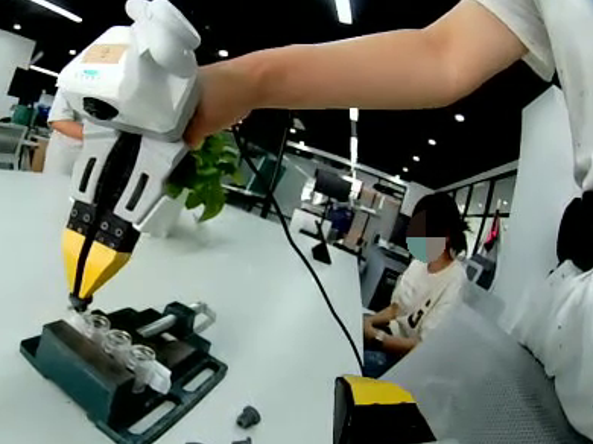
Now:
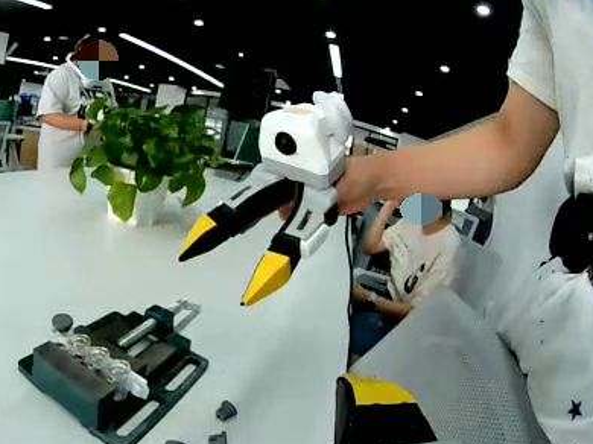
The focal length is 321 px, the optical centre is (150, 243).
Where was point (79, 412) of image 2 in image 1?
[88, 404]
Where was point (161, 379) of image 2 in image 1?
[180, 378]
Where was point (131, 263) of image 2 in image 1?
[145, 267]
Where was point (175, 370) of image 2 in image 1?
[193, 372]
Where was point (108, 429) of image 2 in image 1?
[120, 425]
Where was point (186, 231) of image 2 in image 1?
[201, 247]
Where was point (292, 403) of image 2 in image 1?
[313, 416]
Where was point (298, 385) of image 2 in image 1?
[317, 399]
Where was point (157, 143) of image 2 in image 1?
hidden
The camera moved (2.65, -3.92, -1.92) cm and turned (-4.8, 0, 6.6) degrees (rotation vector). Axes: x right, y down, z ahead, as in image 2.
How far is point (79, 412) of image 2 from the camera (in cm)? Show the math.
Same point in image 1: (88, 404)
Lens distortion: too large to triangulate
Estimated depth ≈ 22.6 cm
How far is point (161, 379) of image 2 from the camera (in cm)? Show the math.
Same point in image 1: (180, 378)
Lens distortion: too large to triangulate
Estimated depth ≈ 29.0 cm
